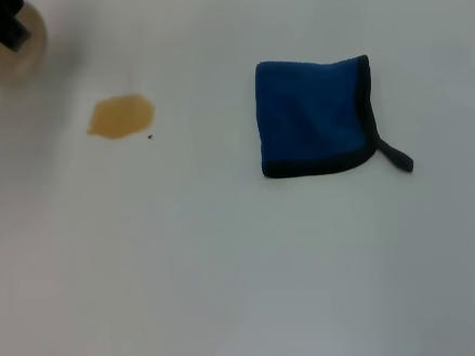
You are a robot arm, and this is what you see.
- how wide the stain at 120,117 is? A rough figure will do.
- Approx. 6cm
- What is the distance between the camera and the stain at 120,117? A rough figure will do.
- Approx. 61cm
